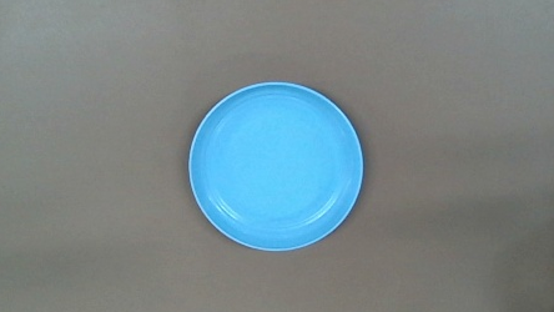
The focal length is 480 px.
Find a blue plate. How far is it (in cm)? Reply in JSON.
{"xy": [277, 167], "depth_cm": 57.1}
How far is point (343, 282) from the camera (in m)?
0.61
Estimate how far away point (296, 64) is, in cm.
55.1
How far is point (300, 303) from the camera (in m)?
0.61
